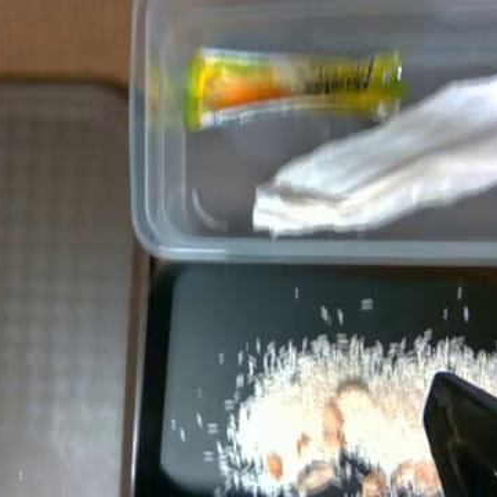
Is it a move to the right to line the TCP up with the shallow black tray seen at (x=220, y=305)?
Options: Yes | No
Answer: Yes
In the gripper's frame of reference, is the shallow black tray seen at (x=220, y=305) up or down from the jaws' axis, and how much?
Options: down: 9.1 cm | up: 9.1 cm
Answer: down: 9.1 cm
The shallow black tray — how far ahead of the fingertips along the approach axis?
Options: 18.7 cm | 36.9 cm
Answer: 18.7 cm
